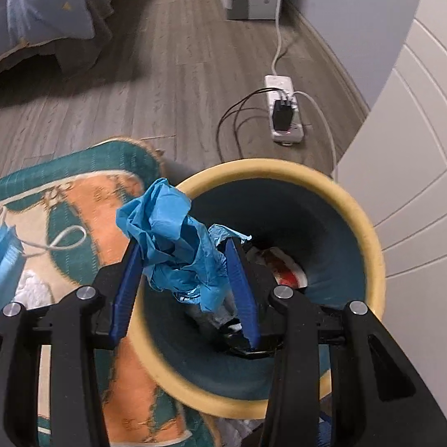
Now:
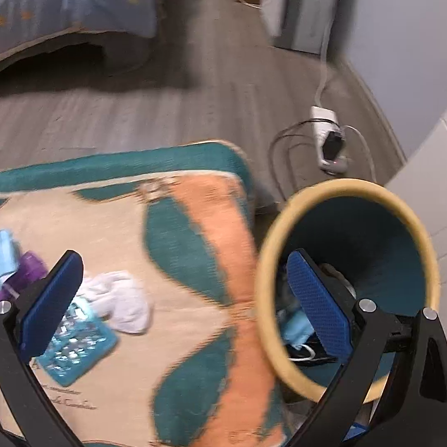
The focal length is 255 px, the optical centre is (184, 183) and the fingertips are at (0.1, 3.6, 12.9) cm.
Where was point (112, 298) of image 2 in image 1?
[24, 293]
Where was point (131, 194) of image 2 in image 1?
[39, 202]
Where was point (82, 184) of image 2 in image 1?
[8, 198]
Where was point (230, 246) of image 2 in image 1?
[112, 243]
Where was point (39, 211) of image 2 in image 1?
out of view
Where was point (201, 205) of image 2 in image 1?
[90, 206]
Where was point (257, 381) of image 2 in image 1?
[139, 374]
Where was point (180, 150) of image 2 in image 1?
[79, 155]
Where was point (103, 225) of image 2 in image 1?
[21, 232]
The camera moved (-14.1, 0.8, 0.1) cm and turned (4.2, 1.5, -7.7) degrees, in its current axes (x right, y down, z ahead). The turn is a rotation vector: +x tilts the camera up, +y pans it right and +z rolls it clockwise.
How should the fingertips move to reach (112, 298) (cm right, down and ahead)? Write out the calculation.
Same point in image 1: (24, 293)
Lens distortion: too large to triangulate
Estimated depth: about 22.3 cm
Right of the camera: about -7.1 cm
Down from the camera: about 11.2 cm
From the fingertips = (right, down, depth) - fingertips = (-7.1, 11.2, 22.3) - (0.1, 3.6, 12.9) = (-7.2, 7.6, 9.4) cm
Between the fingers? no
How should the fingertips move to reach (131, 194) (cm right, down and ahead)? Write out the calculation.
Same point in image 1: (39, 202)
Lens distortion: too large to triangulate
Estimated depth: about 28.8 cm
Right of the camera = (x - centre x) * depth / focal length = (131 - 184) * 28.8 / 255 = -6.0 cm
Down from the camera = (y - centre y) * depth / focal length = (194 - 183) * 28.8 / 255 = 1.2 cm
From the fingertips = (right, down, depth) - fingertips = (-6.0, 1.2, 28.8) - (0.1, 3.6, 12.9) = (-6.1, -2.4, 15.9) cm
Between the fingers? no
